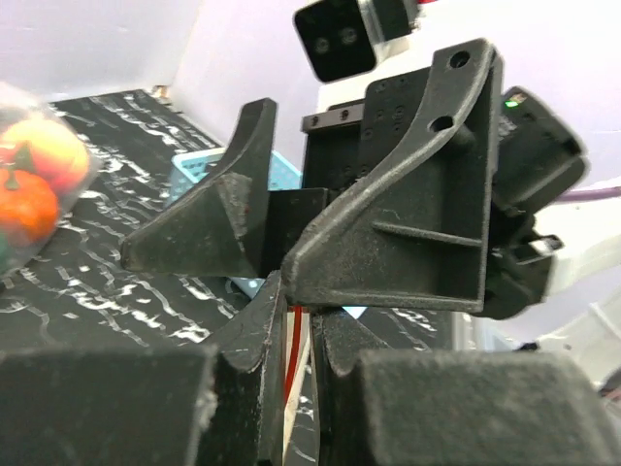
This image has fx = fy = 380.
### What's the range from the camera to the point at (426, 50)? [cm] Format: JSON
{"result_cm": 63}

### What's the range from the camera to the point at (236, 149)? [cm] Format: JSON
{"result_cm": 20}

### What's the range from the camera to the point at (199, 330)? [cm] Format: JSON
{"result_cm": 41}

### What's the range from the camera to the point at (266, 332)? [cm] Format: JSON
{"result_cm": 9}

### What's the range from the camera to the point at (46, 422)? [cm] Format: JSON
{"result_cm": 3}

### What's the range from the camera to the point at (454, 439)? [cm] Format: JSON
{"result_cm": 3}

